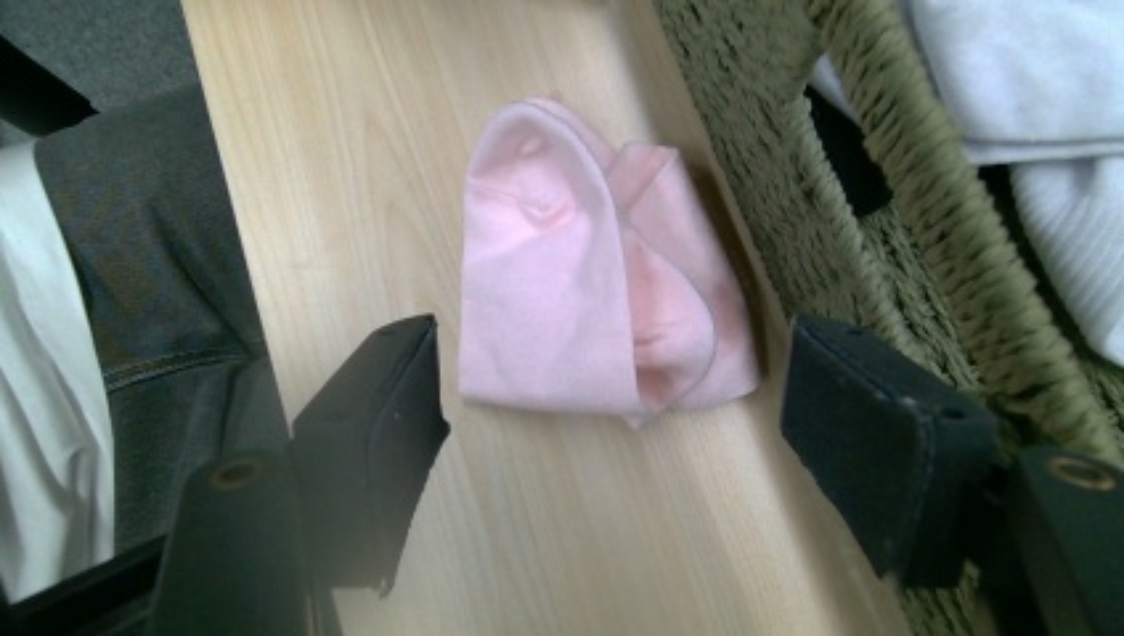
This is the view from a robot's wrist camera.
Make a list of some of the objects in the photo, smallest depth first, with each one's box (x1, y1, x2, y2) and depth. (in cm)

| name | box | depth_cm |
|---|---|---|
| green woven basket | [655, 0, 1124, 633] | 11.1 |
| white folded cloth | [811, 0, 1124, 366] | 17.8 |
| pink cloth | [459, 101, 758, 427] | 18.9 |
| white folded cloth | [0, 146, 114, 602] | 30.2 |

